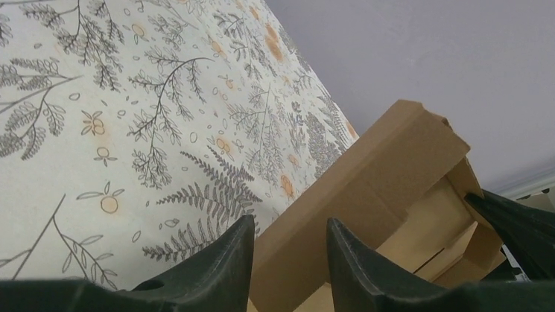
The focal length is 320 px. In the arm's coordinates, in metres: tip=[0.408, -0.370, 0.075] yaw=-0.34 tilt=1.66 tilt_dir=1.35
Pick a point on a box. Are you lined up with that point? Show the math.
Box: at (392, 189)
Where the gripper would land, going straight down: (200, 270)
Error right in the picture ≈ 0.023 m
Error up in the picture ≈ 0.014 m
Picture right, in the arm's axes = (cos(yaw), sin(yaw)) = (cos(-0.34), sin(-0.34)) = (0.943, -0.333)
Picture up, in the arm's axes = (-sin(yaw), cos(yaw)) = (0.333, 0.943)
Move = error right × picture right + error up × picture up = 0.023 × (0.943, -0.333) + 0.014 × (0.333, 0.943) = (0.026, 0.006) m
Target = tip + move = (0.408, -0.370) + (0.026, 0.006) = (0.434, -0.364) m
Distance to move = √(0.026² + 0.006²) = 0.027 m
Lined up (within 0.02 m)? 0.027 ≥ 0.02, so no
